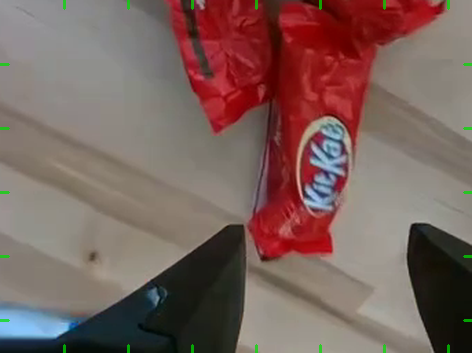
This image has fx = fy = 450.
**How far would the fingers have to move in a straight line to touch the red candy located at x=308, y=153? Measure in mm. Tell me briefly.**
Close to 43 millimeters.

